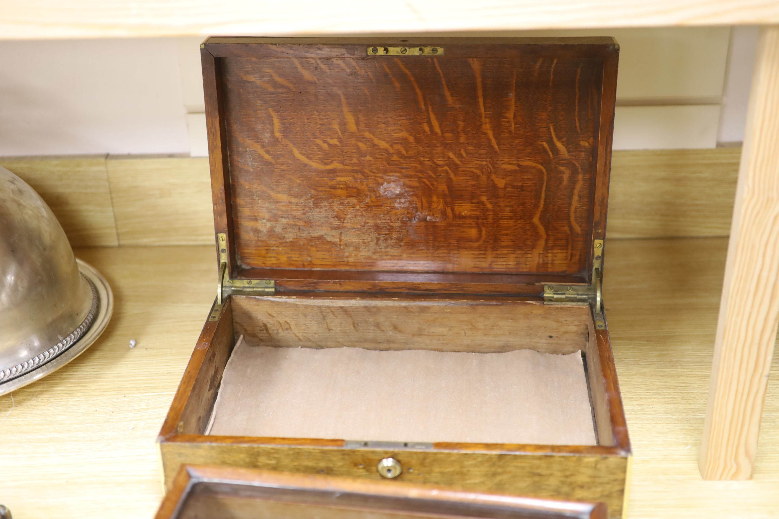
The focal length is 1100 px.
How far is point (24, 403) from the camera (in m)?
0.937
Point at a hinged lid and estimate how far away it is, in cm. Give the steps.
Pixel: (410, 162)
Edge pixels: (211, 159), (607, 162)
Apparent size = √((607 - 211)² + (162 - 159)²) = 396 px
Physical size ≈ 34.5 cm
Distance = focal length × physical size / apparent size = 1100 × 34.5 / 396 = 95.8 cm
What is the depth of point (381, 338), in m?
1.003
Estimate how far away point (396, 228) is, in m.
0.992
